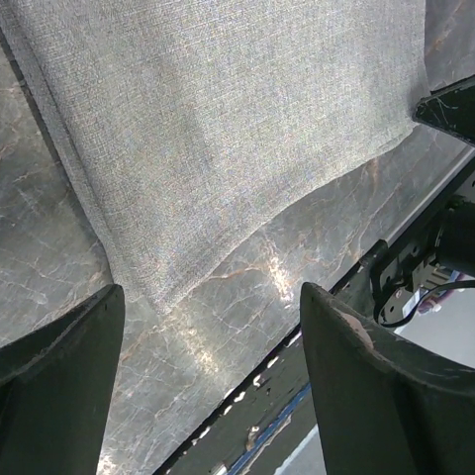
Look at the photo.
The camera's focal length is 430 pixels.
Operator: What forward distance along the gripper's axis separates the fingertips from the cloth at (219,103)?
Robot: about 9.6 centimetres
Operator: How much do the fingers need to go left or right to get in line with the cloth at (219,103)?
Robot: right by 0.4 centimetres
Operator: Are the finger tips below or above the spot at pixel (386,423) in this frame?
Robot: above
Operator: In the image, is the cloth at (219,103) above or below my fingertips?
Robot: above
